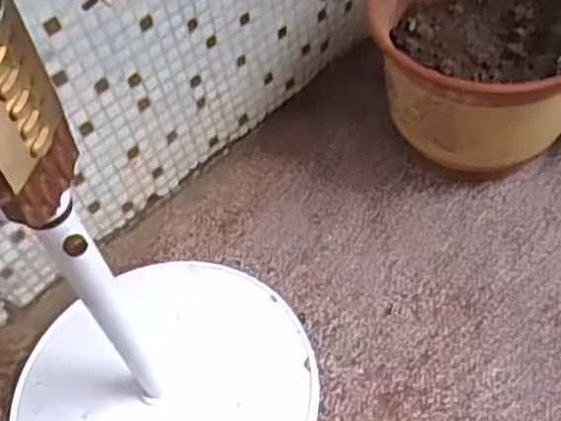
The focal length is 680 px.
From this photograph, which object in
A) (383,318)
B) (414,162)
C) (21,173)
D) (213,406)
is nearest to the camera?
(21,173)

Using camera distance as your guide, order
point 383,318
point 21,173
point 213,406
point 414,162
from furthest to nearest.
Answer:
point 414,162, point 383,318, point 213,406, point 21,173

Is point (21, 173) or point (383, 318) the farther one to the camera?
point (383, 318)

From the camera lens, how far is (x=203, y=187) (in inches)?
43.63

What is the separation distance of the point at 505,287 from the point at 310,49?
50.4 centimetres

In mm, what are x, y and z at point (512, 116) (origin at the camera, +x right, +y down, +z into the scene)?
(307, -125, 883)

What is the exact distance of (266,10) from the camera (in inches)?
40.36

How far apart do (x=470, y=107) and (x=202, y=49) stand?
0.381 m

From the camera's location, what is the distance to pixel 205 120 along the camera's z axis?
3.509 feet

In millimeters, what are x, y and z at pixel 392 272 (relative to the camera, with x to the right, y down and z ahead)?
(164, 90, 972)

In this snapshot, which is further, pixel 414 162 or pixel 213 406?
pixel 414 162

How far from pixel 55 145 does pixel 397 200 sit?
2.059ft

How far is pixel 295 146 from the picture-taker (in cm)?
113.7

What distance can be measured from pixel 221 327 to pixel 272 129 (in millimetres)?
393

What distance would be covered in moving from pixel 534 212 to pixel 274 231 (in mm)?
399

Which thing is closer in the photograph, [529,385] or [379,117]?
[529,385]

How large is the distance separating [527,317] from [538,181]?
9.40 inches

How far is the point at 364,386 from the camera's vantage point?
87.8cm

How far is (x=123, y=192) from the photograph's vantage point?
1031mm

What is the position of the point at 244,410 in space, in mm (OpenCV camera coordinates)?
(-45, 250, 836)

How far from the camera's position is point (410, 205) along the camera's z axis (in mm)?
1037

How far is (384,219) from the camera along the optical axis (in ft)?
3.370

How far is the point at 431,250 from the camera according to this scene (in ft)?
3.243
